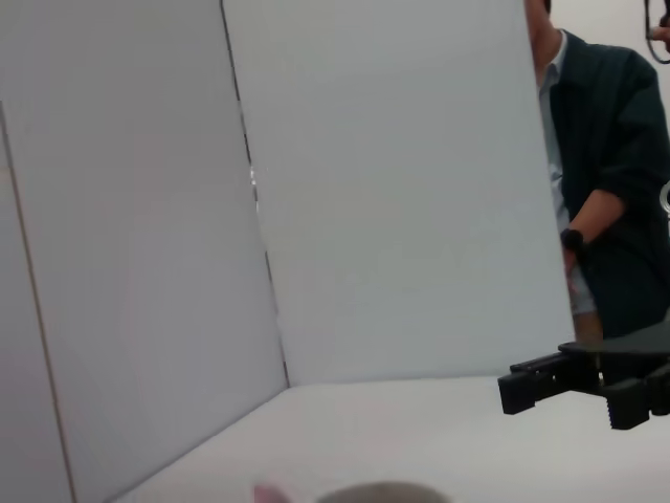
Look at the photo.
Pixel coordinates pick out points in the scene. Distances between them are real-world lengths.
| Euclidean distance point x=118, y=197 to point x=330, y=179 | 296 mm |
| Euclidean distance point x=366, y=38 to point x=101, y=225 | 406 mm |
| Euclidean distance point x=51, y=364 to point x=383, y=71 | 513 mm |
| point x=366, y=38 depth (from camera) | 808 mm |
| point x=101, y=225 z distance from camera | 632 mm |
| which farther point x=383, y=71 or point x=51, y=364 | Point x=383, y=71 |
